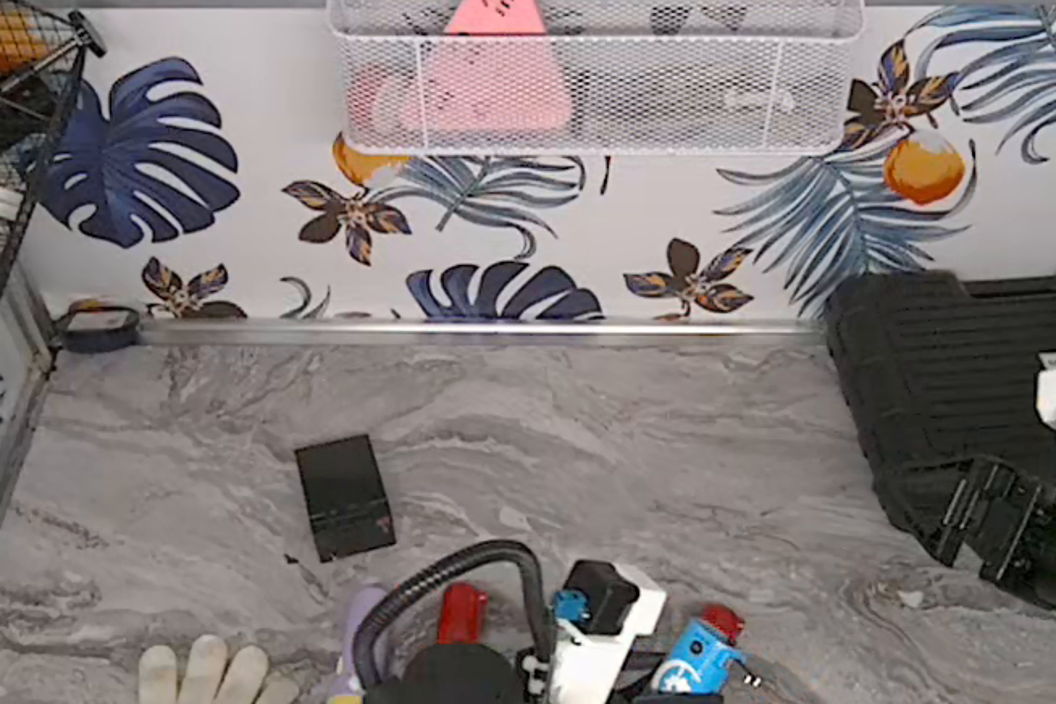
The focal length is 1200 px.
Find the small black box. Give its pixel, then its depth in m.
(341, 481), 1.074 m
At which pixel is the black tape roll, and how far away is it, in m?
(88, 325), 1.247 m
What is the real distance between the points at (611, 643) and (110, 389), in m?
0.764
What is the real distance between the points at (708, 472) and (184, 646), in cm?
49.2
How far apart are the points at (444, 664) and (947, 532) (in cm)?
30.3
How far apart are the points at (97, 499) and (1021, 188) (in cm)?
91.5
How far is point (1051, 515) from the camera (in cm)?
69.4
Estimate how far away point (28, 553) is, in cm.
108.2
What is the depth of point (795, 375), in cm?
121.3
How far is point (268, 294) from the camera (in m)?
1.267
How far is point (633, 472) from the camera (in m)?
1.136
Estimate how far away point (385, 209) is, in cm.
117.6
